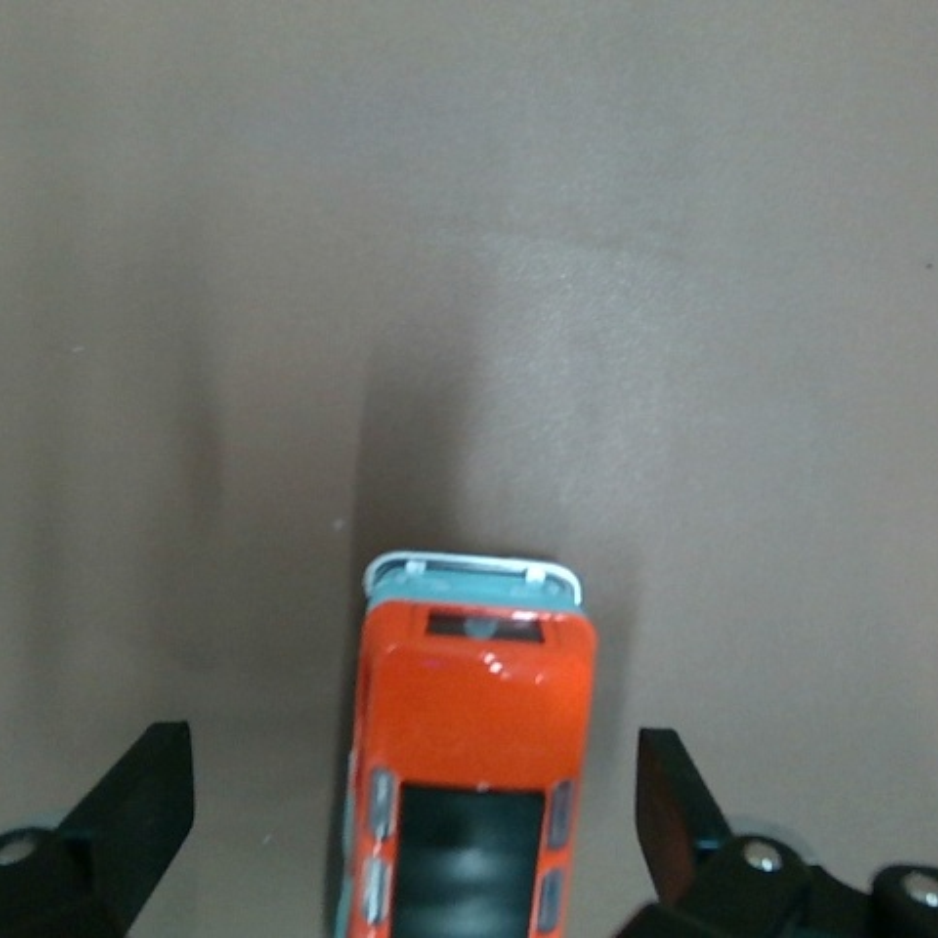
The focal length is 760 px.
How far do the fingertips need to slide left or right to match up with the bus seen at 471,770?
Roughly 1.1 cm right for the bus seen at 471,770.
